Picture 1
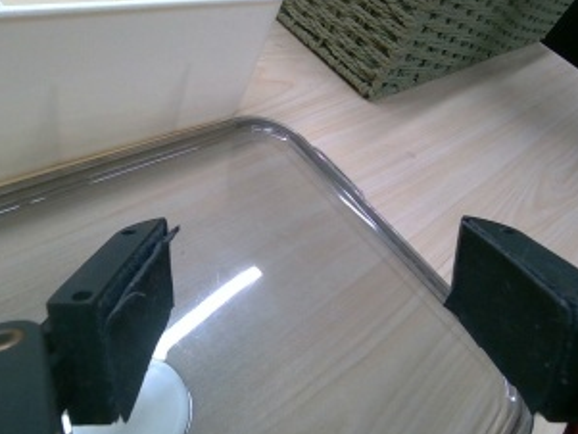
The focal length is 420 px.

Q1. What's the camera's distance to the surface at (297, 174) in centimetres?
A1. 23.0 centimetres.

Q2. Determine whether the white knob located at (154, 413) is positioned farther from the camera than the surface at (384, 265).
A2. Nope.

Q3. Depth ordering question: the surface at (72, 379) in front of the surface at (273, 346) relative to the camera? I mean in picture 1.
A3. Yep.

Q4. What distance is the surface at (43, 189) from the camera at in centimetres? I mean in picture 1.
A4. 17.0 centimetres.

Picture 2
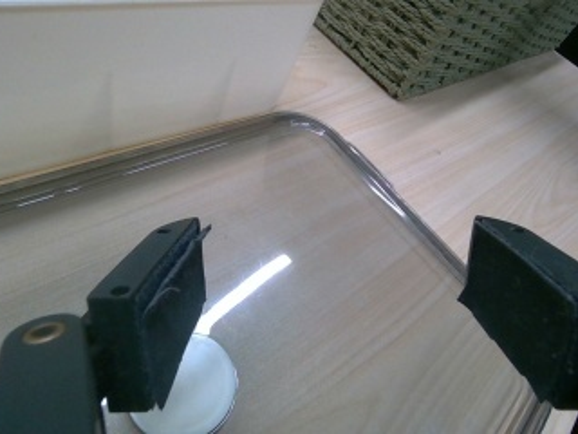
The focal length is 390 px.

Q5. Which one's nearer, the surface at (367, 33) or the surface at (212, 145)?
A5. The surface at (212, 145).

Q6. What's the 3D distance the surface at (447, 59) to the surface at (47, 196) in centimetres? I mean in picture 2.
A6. 28.4 centimetres.

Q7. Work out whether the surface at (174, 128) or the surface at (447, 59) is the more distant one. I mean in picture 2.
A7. The surface at (447, 59).

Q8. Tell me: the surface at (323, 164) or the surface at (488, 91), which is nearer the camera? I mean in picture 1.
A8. The surface at (323, 164).

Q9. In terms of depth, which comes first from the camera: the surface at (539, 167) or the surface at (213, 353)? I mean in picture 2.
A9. The surface at (213, 353).

